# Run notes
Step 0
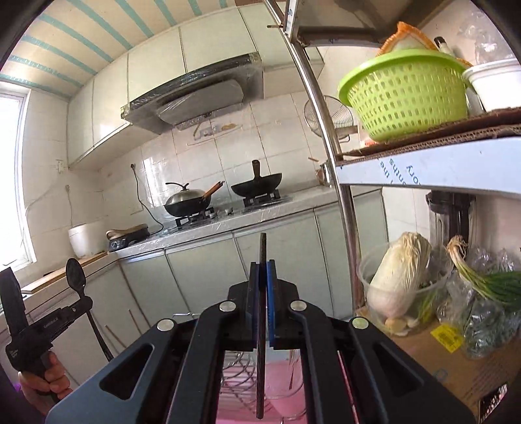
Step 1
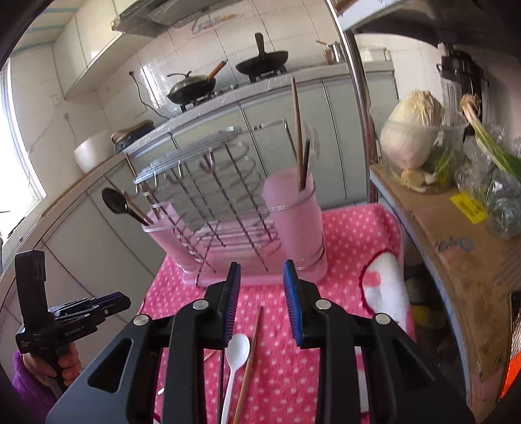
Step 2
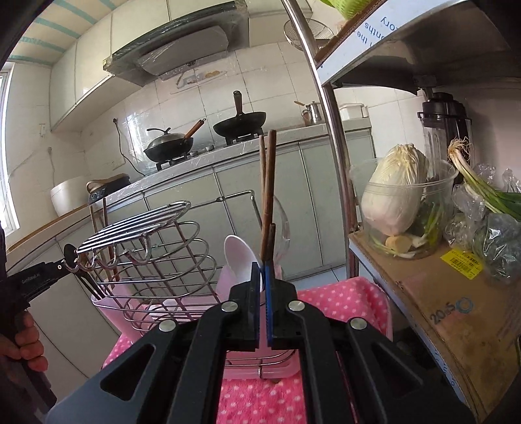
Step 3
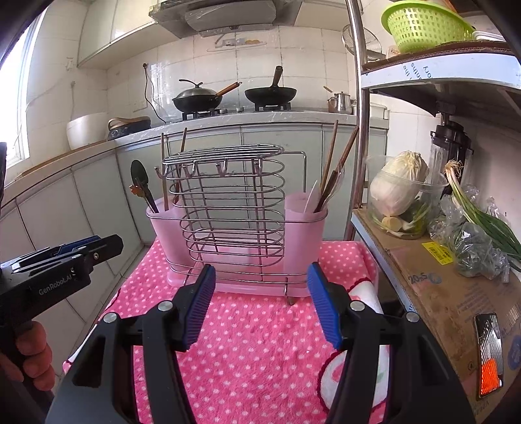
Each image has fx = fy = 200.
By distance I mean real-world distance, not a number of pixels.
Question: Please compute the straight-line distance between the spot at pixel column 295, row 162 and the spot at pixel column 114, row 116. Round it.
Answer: Around 166 centimeters.

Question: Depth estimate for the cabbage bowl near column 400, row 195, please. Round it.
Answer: Around 36 centimeters.

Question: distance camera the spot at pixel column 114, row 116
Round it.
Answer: Around 126 centimeters.

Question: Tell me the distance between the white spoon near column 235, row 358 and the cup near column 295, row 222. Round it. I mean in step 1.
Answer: Around 21 centimeters.

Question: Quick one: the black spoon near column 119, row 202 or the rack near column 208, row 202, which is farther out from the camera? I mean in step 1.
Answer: The rack.

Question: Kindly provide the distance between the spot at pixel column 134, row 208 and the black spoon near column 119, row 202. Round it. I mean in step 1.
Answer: Around 3 centimeters.

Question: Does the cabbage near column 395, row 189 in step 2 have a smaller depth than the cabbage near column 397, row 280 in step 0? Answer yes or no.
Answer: Yes.

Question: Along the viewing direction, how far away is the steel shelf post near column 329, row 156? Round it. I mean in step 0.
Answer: Around 43 centimeters.

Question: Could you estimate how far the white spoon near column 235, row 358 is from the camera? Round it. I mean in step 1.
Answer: Around 23 centimeters.

